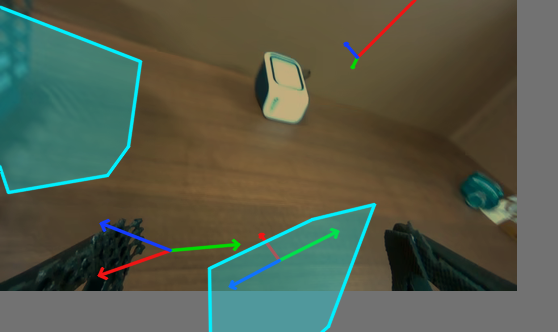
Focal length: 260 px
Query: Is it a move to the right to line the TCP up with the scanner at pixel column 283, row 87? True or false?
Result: true
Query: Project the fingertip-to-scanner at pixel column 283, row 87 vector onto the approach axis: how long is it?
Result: 16.4 inches
